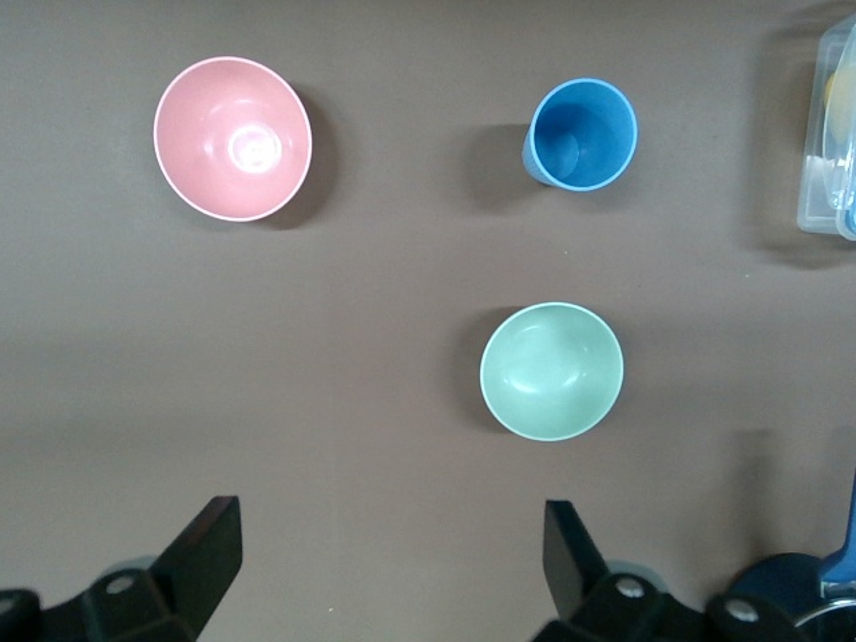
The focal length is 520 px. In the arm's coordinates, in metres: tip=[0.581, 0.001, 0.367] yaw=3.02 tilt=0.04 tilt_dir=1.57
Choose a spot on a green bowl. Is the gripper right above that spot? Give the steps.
Green bowl: pixel (551, 361)
Where the gripper would land: (415, 325)
Offset right in the image ≈ 0.141 m
Offset up in the image ≈ -0.040 m
Image right, in the arm's axes = (cos(yaw), sin(yaw)) = (cos(3.02), sin(3.02)) = (-0.993, 0.121)
Image up, in the arm's axes = (-sin(yaw), cos(yaw)) = (-0.121, -0.993)
Move = offset right × image right + offset up × image up = 0.141 × (-0.993, 0.121) + (-0.040) × (-0.121, -0.993) = (-0.135, 0.057) m
Target = tip + move = (0.581, 0.001) + (-0.135, 0.057) = (0.446, 0.058) m
Distance to move = √((-0.135)² + 0.057²) = 0.147 m
Lined up (within 0.02 m)? 0.147 ≥ 0.02, so no
